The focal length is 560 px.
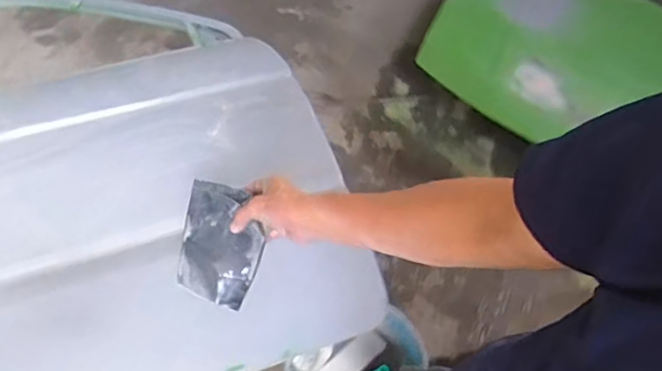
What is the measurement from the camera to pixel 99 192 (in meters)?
0.96

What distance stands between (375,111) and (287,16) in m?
0.55

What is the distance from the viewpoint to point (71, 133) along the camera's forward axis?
99.2 centimetres

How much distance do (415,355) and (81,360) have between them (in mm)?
715

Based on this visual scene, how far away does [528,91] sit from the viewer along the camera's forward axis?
5.300ft

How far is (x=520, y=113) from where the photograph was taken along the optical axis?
1.59 meters

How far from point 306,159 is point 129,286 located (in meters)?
0.38

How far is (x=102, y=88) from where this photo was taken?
1080 millimetres

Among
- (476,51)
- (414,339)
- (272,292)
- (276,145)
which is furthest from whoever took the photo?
(476,51)

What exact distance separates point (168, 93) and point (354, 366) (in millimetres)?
705

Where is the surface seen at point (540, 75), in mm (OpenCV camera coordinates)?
(606, -319, 1657)

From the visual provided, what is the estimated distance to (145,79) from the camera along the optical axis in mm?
1087

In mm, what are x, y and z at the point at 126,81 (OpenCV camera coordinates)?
(-399, -203, 1079)

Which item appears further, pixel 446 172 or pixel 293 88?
pixel 446 172

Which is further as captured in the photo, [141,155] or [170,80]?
[170,80]

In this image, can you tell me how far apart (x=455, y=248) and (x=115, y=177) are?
677mm

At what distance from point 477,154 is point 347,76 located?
51.1cm

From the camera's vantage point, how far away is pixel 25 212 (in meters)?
0.92

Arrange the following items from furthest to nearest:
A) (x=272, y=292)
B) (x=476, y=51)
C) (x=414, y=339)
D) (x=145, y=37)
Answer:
(x=145, y=37) > (x=476, y=51) > (x=414, y=339) > (x=272, y=292)

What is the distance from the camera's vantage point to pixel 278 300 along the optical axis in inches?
36.27

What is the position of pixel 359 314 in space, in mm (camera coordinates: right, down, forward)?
(47, 217, 935)

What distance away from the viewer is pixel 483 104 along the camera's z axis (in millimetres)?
1593

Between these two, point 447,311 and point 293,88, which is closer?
point 293,88
